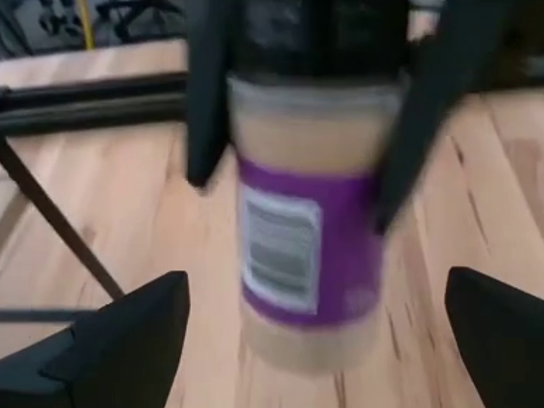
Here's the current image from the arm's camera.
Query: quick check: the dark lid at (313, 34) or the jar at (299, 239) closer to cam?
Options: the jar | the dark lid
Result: the dark lid
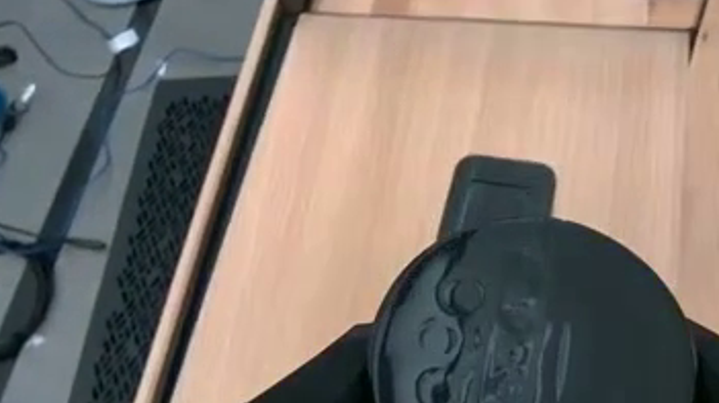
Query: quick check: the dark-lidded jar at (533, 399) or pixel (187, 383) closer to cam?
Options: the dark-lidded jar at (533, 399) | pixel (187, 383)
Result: the dark-lidded jar at (533, 399)
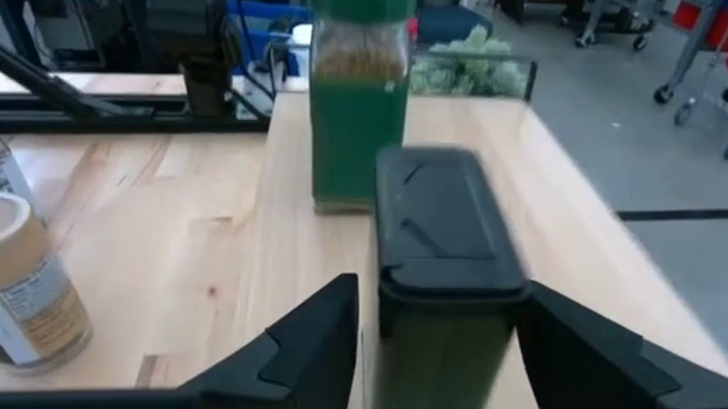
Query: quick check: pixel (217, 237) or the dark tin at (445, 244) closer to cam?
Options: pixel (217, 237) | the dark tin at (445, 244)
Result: the dark tin at (445, 244)
